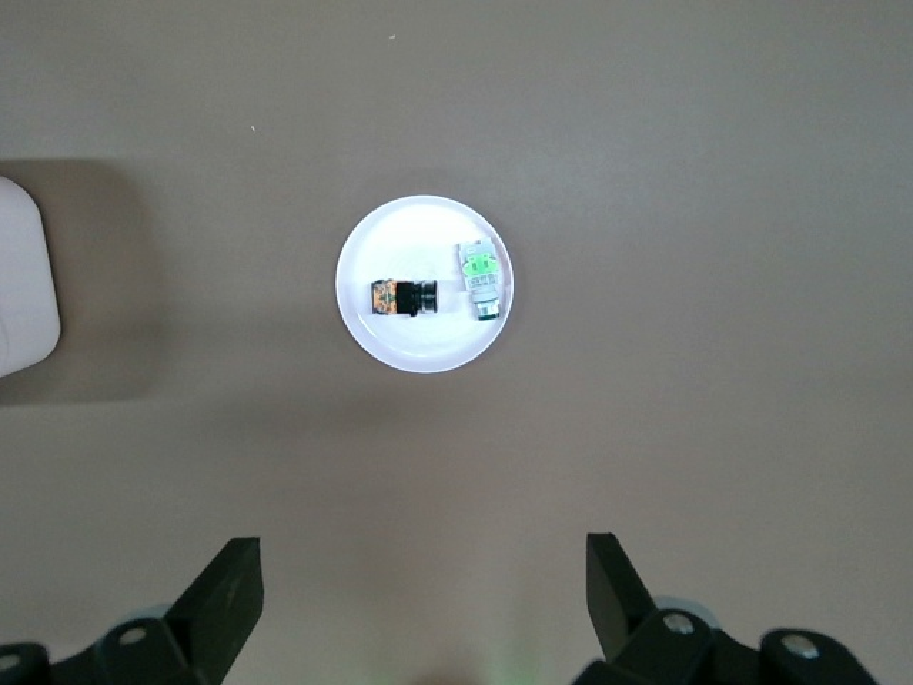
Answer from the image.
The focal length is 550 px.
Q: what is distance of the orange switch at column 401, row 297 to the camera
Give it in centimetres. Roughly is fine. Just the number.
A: 56
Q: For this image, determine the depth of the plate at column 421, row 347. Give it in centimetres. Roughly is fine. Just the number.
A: 60
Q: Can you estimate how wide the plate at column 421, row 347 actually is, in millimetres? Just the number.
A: 184
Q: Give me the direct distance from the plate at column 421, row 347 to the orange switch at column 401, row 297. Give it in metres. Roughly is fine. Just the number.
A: 0.07
